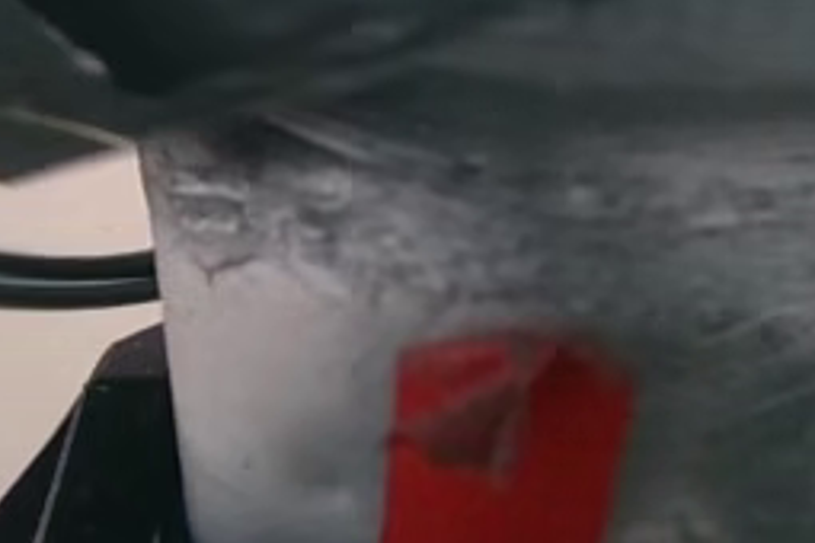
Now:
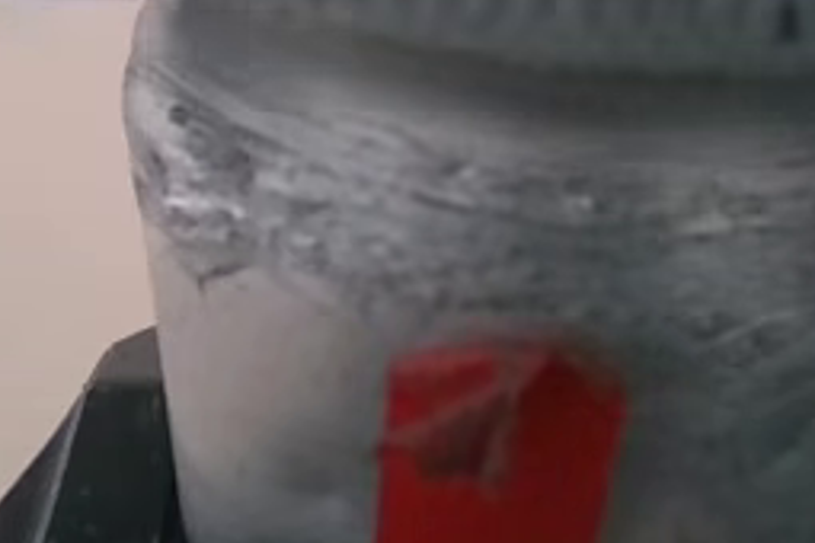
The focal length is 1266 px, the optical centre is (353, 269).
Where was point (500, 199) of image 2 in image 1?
moved
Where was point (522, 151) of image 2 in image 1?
moved
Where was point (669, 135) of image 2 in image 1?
moved
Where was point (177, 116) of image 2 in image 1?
moved
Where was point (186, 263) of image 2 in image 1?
moved
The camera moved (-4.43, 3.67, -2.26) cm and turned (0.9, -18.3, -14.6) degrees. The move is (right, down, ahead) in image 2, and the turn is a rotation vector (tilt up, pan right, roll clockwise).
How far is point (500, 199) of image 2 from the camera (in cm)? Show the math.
Same point in image 1: it moved, so can't triangulate
Depth ≈ 5.5 cm
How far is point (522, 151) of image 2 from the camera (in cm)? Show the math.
Same point in image 1: it moved, so can't triangulate
Depth ≈ 5.4 cm
